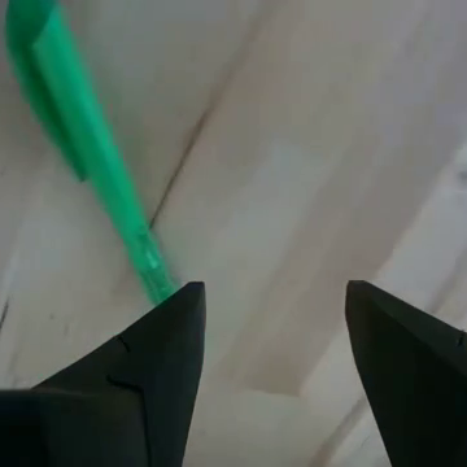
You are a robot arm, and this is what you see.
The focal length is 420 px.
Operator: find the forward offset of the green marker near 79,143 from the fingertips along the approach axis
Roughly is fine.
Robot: That'd be 5 centimeters.
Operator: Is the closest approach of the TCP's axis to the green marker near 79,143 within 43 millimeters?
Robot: no
